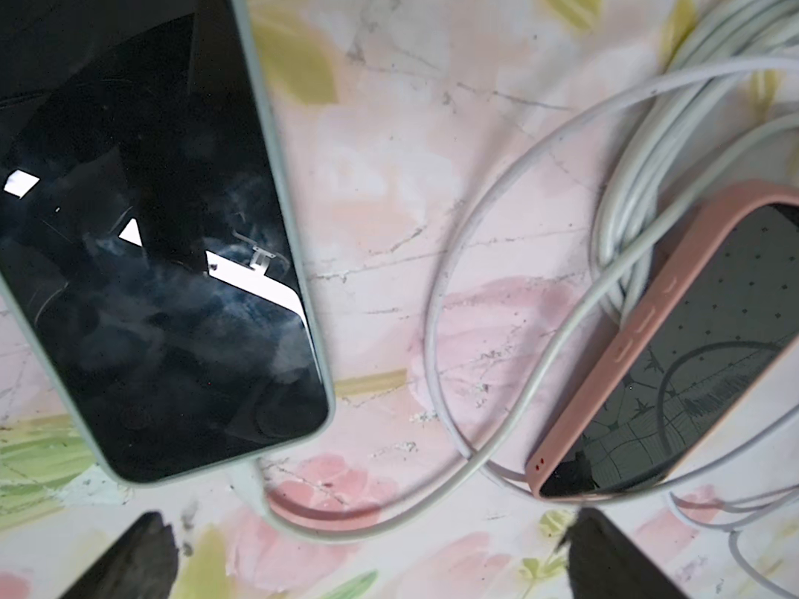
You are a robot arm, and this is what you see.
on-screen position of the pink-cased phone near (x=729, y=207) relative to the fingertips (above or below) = above
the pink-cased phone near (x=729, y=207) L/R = right
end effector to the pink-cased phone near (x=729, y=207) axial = 3 in
